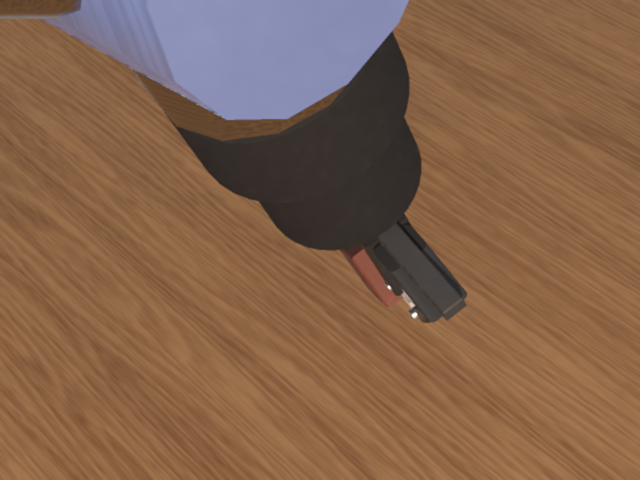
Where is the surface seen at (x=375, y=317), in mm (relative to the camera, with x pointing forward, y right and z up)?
(716, 28, -39)

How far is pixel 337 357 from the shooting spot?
0.693m

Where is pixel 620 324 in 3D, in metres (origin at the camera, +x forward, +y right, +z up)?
(0.704, 0.150, -0.042)

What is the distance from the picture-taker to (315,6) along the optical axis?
337 mm

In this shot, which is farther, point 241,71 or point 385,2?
point 385,2

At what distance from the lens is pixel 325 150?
0.407 metres

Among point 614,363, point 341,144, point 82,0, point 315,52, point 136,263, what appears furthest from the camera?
point 136,263

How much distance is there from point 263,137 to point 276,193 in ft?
0.099

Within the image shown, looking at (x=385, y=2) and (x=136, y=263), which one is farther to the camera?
(x=136, y=263)

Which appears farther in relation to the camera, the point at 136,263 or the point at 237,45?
the point at 136,263

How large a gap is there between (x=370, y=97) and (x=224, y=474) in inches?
10.92

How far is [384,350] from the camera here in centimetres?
69.6

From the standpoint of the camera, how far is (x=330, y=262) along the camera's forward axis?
2.467ft

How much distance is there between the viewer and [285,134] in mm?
396

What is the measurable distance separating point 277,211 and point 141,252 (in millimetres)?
321

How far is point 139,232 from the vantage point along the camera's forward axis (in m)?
0.779

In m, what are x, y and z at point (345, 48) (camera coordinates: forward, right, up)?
(0.352, 0.006, 0.048)

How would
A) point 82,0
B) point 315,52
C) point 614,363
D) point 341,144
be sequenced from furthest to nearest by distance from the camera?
point 614,363 → point 341,144 → point 315,52 → point 82,0

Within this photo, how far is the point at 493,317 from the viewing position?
0.712 metres

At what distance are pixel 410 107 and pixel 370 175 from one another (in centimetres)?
43.4

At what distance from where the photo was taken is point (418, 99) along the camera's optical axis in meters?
0.876

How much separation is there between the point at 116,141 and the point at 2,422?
237 millimetres

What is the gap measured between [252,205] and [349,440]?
0.191 meters
